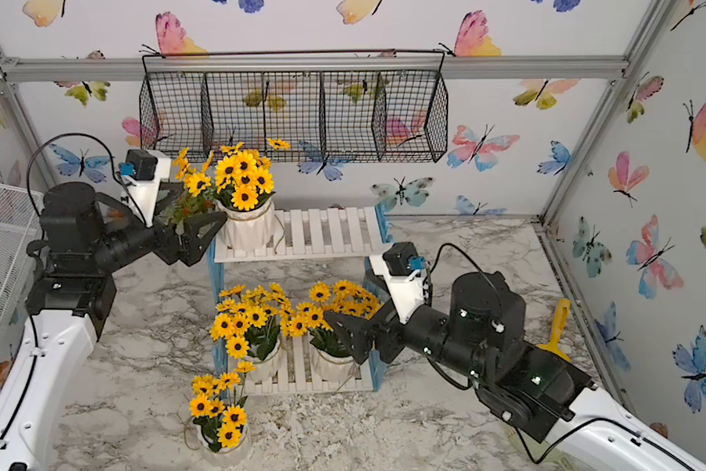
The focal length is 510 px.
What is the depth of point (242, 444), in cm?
82.4
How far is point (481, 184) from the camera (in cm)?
118.0
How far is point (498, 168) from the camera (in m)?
1.164
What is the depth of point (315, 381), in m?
0.949
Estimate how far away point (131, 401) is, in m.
0.940
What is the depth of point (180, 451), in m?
0.879
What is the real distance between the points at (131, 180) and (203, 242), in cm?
12.7
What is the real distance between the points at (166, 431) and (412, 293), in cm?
54.4
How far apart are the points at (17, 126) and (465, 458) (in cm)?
106.4
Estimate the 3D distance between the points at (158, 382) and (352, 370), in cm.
36.6
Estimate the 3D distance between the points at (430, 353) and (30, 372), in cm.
42.7
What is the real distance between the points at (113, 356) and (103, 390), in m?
0.074
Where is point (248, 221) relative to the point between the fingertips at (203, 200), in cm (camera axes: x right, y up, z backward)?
6.3, -2.9, -2.3
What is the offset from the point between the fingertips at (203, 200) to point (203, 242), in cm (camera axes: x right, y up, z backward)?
0.6, -6.3, 4.1
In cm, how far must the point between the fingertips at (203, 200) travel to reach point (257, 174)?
9.4
